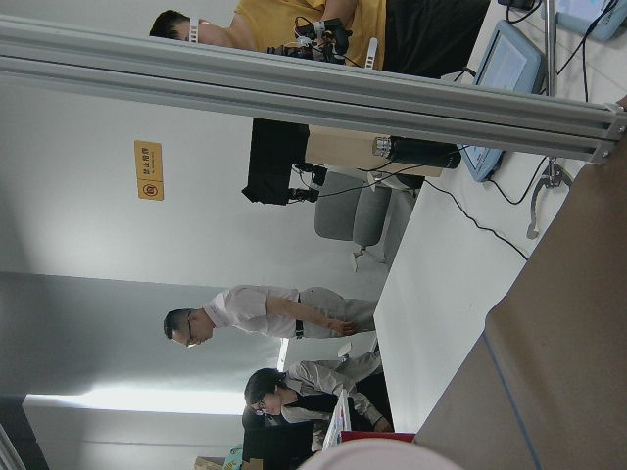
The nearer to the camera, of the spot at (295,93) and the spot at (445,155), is the spot at (295,93).
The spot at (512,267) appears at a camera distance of 91.2 centimetres.
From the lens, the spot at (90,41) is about 43.0 centimetres away.
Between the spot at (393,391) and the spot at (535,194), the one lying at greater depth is the spot at (393,391).
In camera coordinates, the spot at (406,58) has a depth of 148.8 centimetres.
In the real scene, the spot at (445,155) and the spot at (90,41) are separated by 93.1 centimetres, point to point.
